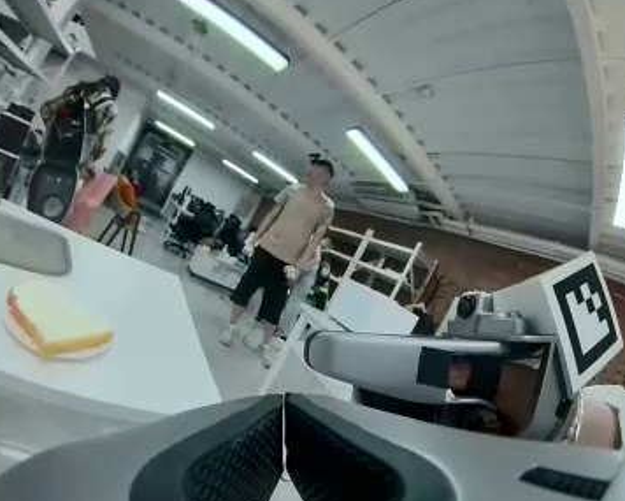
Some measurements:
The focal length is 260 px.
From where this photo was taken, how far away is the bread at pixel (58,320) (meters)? approx. 0.236 meters
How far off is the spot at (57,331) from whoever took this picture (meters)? approx. 0.219 meters
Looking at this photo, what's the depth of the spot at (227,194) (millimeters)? approx. 5088 millimeters
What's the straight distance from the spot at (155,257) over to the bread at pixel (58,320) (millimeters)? approx. 3818 millimeters
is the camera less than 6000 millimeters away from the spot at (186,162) yes
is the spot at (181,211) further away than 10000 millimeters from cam no
